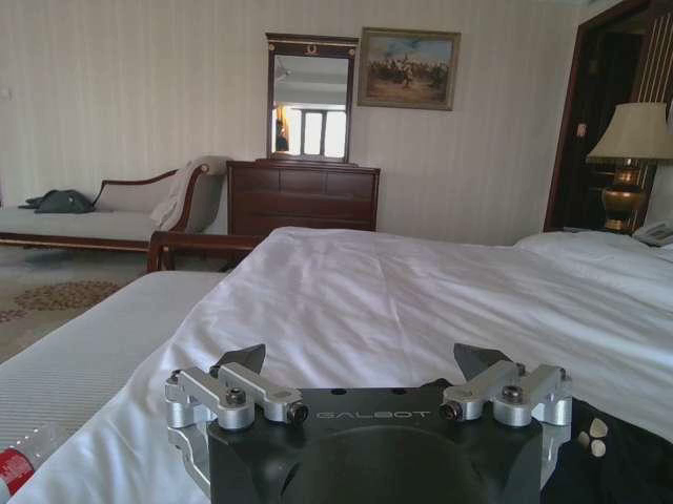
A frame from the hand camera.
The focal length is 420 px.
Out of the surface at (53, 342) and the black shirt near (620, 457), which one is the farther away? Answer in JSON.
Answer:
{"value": "surface at (53, 342)"}
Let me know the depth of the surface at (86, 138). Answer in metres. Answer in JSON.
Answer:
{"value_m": 3.49}
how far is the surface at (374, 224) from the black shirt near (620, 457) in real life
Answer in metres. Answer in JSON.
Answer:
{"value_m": 2.91}
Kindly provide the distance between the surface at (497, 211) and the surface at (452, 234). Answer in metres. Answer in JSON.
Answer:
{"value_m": 0.44}
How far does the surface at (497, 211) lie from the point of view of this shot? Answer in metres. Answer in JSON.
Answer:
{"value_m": 3.67}
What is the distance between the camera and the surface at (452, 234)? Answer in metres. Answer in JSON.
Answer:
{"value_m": 3.71}
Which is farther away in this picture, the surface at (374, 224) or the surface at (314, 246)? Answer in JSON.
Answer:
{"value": "surface at (374, 224)"}
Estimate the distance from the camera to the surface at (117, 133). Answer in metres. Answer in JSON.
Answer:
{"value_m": 3.49}
